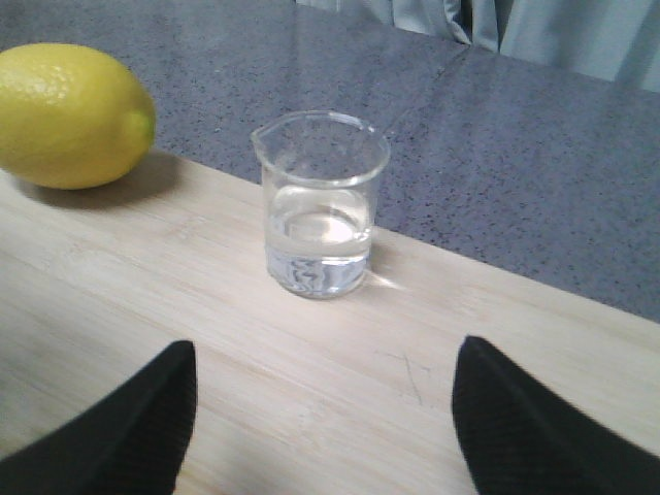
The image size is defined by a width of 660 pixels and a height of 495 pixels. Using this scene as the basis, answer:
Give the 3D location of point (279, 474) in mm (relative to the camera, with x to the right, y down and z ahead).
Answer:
(-16, 70, 149)

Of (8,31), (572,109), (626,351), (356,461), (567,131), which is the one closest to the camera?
(356,461)

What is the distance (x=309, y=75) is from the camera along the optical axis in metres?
0.420

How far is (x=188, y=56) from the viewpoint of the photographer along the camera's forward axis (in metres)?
0.432

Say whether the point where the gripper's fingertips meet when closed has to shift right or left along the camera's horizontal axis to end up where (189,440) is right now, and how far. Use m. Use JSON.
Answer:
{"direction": "left", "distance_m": 0.030}

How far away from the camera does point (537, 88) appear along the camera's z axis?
0.433 meters

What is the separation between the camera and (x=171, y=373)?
9.5 cm

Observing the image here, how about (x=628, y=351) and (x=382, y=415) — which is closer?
(x=382, y=415)

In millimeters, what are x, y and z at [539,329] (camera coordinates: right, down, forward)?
(81, 36, 200)

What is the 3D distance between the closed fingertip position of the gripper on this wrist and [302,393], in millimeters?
59

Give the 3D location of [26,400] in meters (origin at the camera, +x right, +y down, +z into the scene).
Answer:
(-0.098, 0.052, 0.162)

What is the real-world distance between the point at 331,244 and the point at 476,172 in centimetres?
16.8

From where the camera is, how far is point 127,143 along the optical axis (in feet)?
0.738

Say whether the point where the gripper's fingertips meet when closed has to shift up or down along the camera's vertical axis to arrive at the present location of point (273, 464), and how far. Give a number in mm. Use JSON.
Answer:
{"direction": "down", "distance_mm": 36}

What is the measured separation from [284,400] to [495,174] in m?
0.217

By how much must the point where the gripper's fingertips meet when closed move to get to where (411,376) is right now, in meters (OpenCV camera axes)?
(0.027, 0.018, 0.062)

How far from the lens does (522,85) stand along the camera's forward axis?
17.18 inches

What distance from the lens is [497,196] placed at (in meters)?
0.304

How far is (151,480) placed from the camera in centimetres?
8.5

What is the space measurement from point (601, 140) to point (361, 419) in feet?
0.994

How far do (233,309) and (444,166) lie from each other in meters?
0.185

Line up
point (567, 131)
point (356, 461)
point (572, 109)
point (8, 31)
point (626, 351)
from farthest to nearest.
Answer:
point (8, 31) > point (572, 109) > point (567, 131) > point (626, 351) > point (356, 461)

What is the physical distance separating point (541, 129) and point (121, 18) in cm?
39.9

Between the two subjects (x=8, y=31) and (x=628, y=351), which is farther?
(x=8, y=31)

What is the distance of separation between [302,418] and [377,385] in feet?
0.094

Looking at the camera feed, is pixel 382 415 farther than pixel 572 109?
No

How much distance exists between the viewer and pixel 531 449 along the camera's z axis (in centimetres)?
7.9
